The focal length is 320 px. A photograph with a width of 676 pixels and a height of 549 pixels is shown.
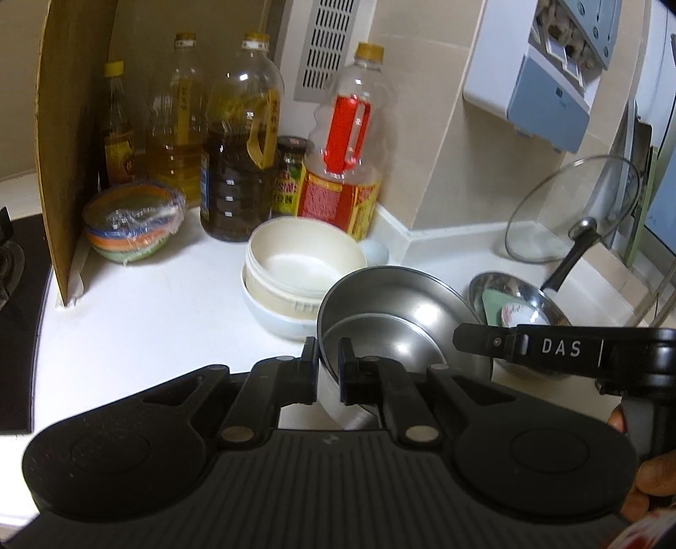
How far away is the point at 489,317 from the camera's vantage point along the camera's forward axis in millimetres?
406

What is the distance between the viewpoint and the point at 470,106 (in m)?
0.338

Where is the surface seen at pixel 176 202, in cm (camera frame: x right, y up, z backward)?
(-18.4, 7.7, -34.3)

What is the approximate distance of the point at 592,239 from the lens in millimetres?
419

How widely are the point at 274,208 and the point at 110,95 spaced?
0.327 m

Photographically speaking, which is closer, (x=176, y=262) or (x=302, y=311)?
(x=302, y=311)

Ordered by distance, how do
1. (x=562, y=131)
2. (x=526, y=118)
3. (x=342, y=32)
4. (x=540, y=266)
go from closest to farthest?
1. (x=526, y=118)
2. (x=562, y=131)
3. (x=342, y=32)
4. (x=540, y=266)

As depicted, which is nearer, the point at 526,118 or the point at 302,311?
the point at 302,311

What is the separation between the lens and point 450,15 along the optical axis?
11.29 inches

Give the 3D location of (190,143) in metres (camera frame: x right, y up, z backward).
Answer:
(-0.209, 0.185, -0.413)

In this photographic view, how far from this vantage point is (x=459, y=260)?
0.529m

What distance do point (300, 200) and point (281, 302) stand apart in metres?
0.200

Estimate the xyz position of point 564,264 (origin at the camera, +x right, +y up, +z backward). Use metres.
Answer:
(0.445, 0.004, -0.477)

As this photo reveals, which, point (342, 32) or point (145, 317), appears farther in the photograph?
point (342, 32)

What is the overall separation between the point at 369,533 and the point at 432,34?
475 millimetres

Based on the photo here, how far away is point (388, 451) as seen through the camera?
5.5 centimetres

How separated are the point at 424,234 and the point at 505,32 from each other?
1.014 feet

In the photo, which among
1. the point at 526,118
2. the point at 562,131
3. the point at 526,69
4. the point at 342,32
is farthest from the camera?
the point at 342,32

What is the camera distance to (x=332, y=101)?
1.120 feet

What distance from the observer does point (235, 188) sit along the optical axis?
1.265 feet

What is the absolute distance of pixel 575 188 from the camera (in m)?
0.550

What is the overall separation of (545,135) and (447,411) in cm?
42.6

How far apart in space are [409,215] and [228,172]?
0.839 ft
